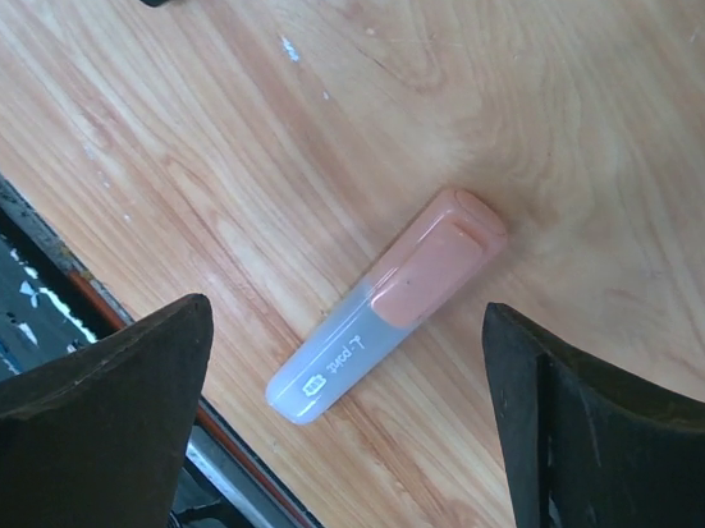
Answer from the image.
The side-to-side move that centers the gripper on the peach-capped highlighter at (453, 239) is 0.030 m right.
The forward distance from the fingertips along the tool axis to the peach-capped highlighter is 0.016 m.
